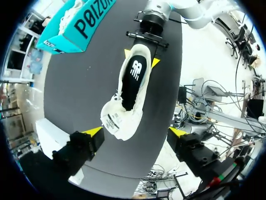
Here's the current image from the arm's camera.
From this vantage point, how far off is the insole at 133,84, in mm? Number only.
269
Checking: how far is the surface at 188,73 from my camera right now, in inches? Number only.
40.0
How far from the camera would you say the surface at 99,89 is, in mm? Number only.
303
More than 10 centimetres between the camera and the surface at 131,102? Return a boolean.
true
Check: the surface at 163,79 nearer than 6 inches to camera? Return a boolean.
false
